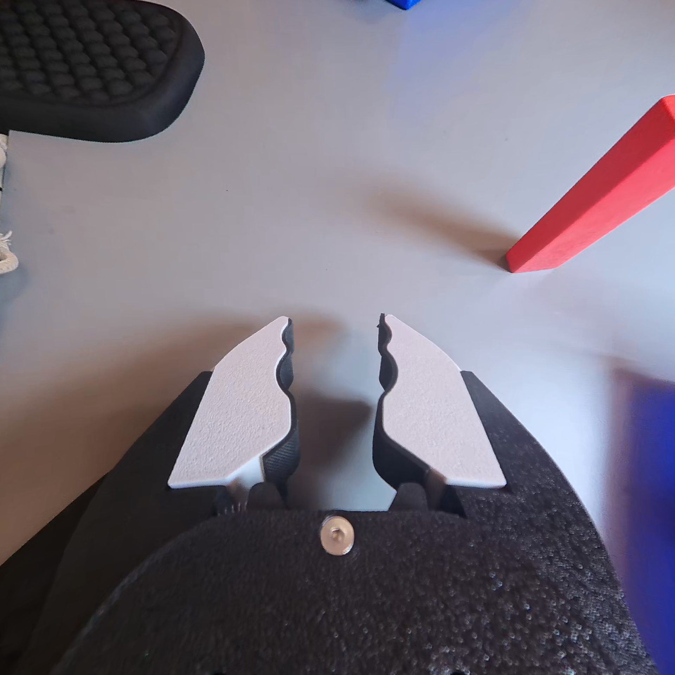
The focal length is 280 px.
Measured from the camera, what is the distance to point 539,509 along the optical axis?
5.7 cm

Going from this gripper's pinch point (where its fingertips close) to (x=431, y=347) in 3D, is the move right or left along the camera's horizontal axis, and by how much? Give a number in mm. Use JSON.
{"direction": "right", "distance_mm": 35}

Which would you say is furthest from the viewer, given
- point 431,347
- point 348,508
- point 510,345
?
point 510,345

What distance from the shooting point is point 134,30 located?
211 millimetres

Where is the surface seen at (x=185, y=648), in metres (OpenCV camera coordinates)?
(-0.021, 0.042, 0.038)

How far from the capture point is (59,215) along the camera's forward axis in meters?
0.19

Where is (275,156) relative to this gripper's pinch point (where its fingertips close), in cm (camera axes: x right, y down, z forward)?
(-4.4, -12.1, 5.8)

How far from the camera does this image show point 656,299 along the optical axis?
16.8cm

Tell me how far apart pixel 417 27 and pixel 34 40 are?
294mm

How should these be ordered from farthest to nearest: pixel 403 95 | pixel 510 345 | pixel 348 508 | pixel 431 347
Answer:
pixel 403 95 → pixel 510 345 → pixel 348 508 → pixel 431 347

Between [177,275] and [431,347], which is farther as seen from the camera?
[177,275]

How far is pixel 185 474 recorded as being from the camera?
0.208ft

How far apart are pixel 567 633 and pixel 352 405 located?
11.7 cm

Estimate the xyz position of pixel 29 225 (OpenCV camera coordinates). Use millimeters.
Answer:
(-205, -75, 189)

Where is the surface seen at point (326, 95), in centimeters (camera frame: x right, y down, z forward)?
(-0.8, -18.5, 21.7)

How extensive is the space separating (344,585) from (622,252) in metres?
0.24

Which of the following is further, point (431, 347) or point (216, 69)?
point (216, 69)

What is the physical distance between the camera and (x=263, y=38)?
0.23 m

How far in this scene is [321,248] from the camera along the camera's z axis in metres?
0.18

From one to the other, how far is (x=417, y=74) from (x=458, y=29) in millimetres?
63

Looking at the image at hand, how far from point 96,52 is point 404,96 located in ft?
0.74

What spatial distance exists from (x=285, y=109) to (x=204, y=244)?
0.410 feet

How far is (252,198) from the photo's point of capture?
19.2 cm

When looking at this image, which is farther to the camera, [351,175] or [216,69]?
[216,69]

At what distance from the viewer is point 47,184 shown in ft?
0.65

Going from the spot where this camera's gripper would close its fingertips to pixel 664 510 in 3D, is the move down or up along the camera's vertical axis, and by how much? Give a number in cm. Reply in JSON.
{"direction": "down", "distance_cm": 9.3}

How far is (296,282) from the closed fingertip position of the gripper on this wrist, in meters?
0.05
